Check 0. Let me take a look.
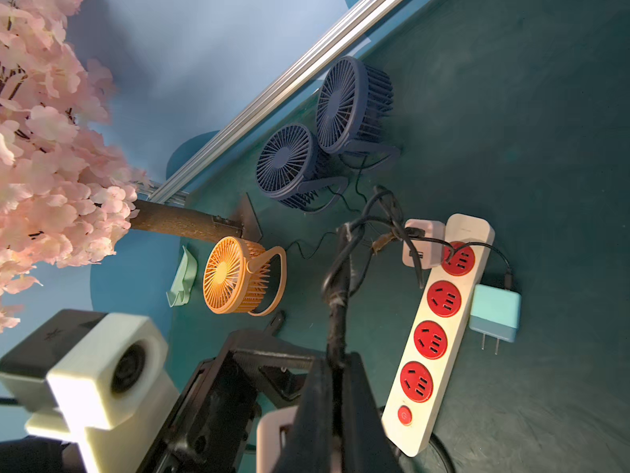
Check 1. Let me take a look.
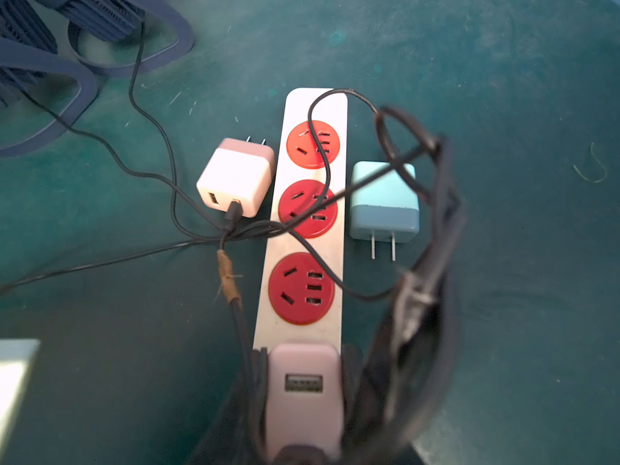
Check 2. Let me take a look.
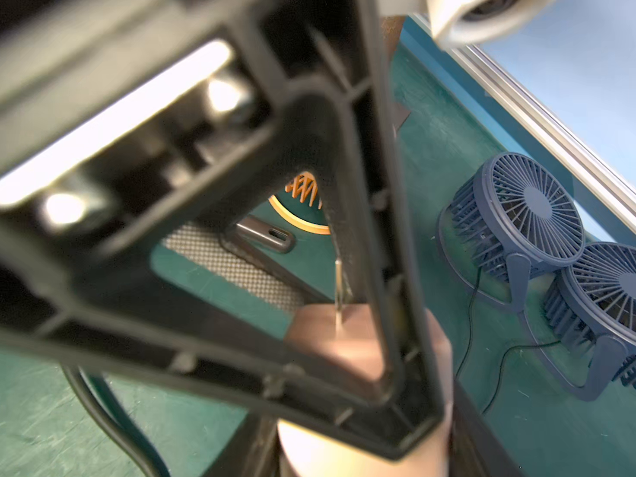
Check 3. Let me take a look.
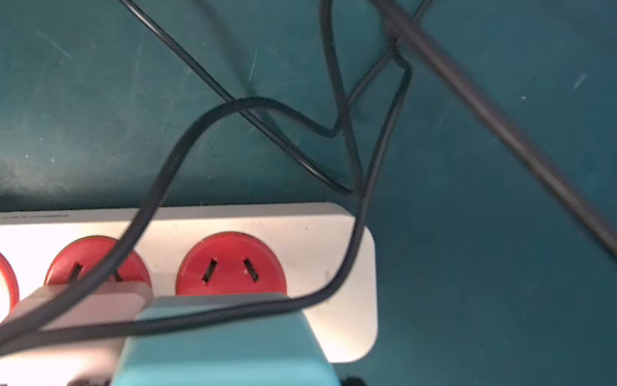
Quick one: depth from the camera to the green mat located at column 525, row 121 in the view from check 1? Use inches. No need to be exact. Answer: Approximately 9 in
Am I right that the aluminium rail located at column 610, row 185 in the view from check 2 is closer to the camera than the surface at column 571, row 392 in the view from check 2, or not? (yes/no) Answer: No
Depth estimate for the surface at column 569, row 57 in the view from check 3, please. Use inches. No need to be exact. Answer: Approximately 8 in
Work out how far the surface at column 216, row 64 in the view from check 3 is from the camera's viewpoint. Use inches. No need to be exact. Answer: Approximately 7 in
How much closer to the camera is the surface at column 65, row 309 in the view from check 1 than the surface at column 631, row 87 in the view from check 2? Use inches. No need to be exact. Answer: 6 in
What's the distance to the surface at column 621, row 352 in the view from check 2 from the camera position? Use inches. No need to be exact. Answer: Approximately 9 in
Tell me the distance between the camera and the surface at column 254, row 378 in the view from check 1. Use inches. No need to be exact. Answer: Approximately 3 in
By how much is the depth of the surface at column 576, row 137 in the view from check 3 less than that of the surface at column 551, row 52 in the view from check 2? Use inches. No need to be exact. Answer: 7 in
